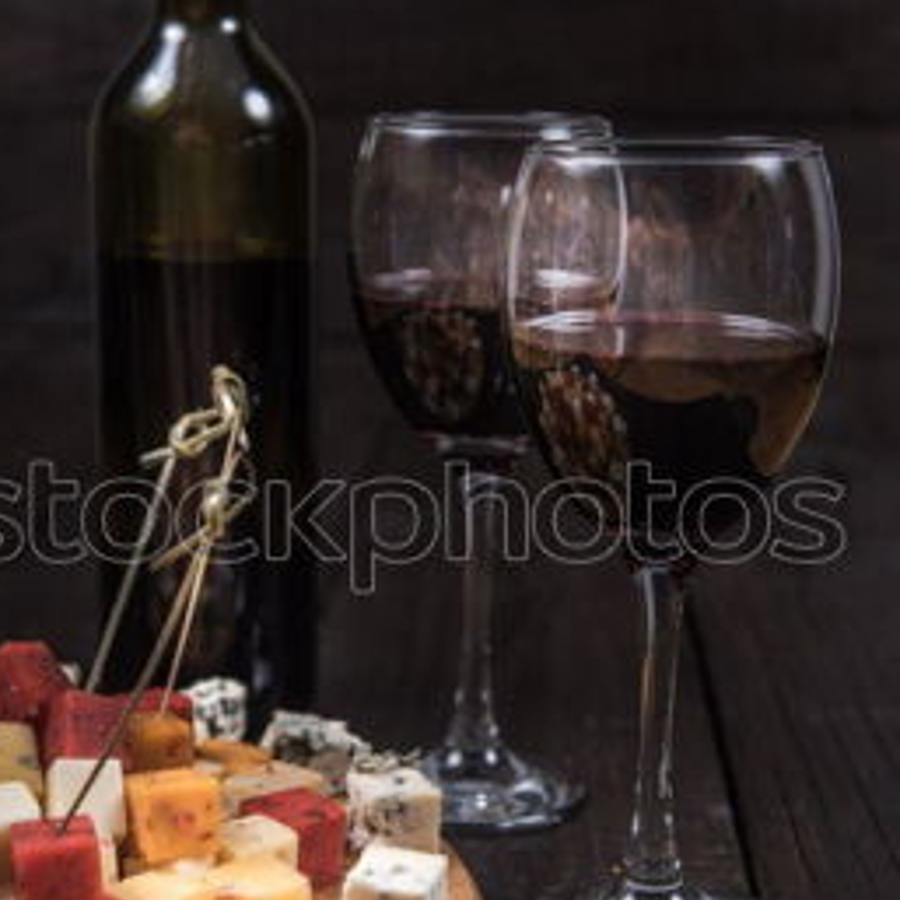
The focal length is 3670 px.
I need to know which of the wine bottle at pixel x=211, y=243 and the wine glass at pixel x=670, y=460 is farther from the camera. The wine bottle.
What's the biggest dimension of the second wine glass at pixel x=457, y=393? 19.9 centimetres.
How far does the wine bottle at pixel x=211, y=243 sit from the wine glass at pixel x=670, y=460? 24.5 centimetres.
